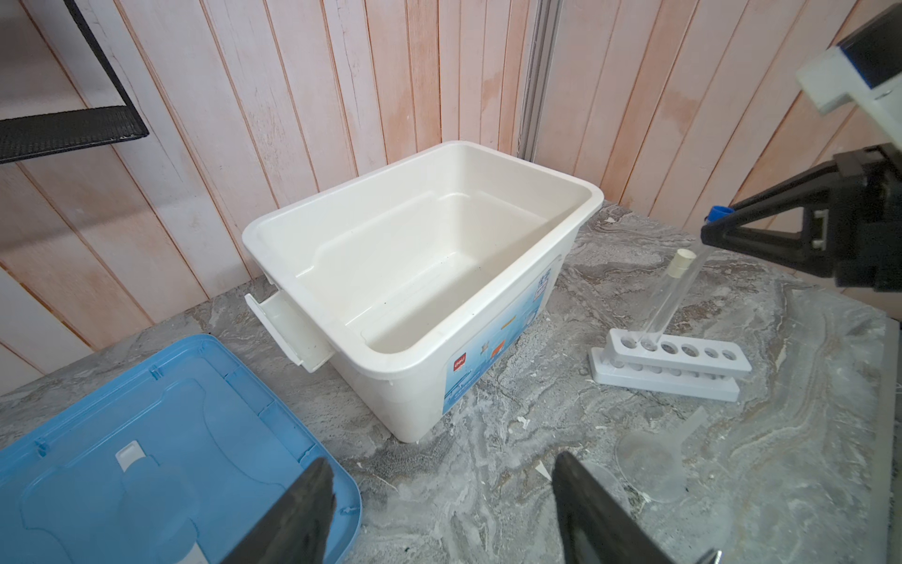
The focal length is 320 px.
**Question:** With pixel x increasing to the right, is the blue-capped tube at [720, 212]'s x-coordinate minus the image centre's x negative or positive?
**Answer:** Positive.

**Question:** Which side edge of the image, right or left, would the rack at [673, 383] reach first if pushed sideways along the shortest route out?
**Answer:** Right.

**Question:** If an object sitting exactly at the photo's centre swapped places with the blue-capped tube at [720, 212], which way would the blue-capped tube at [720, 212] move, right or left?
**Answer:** Left.

